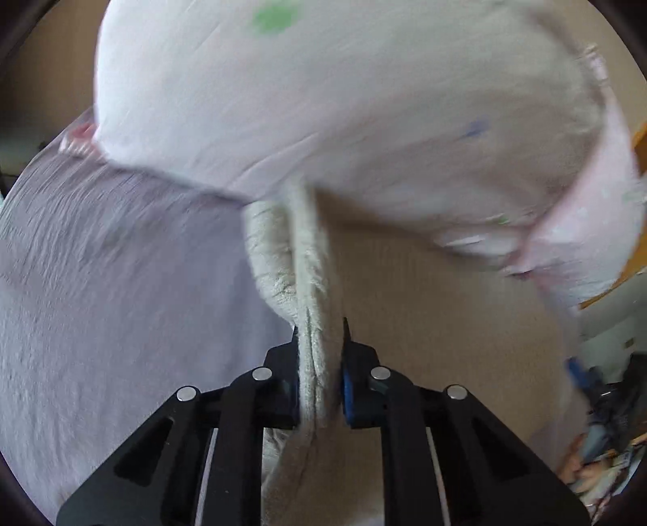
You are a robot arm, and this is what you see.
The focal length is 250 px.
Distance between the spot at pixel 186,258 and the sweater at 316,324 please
That's roughly 9.3 centimeters.
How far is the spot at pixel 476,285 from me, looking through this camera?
The depth is 21.2 centimeters.
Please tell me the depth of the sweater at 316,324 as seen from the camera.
Maybe 8.8 centimeters.
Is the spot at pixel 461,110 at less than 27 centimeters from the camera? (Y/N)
Y.
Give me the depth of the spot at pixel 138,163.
It's about 14.3 centimeters away.
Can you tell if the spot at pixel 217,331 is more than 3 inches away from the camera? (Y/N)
Y.
